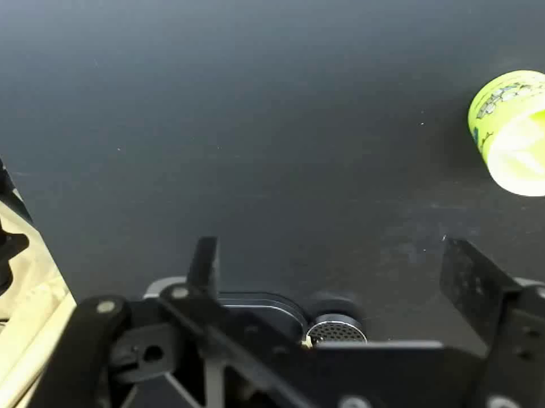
* **camera depth of the mug at 534,135:** 42 centimetres.
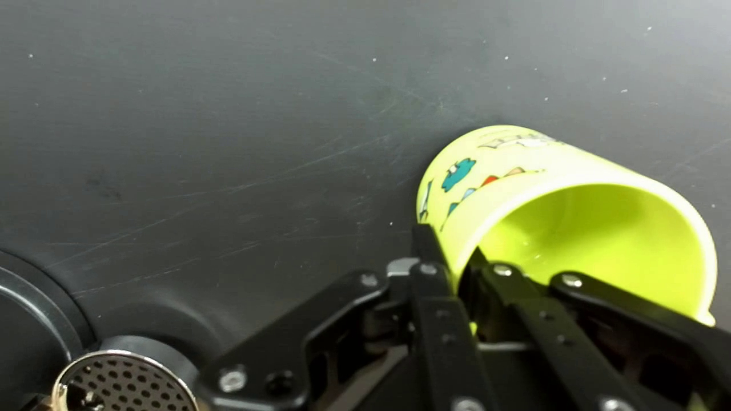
* **camera depth of the mug at 491,162:** 16 centimetres.
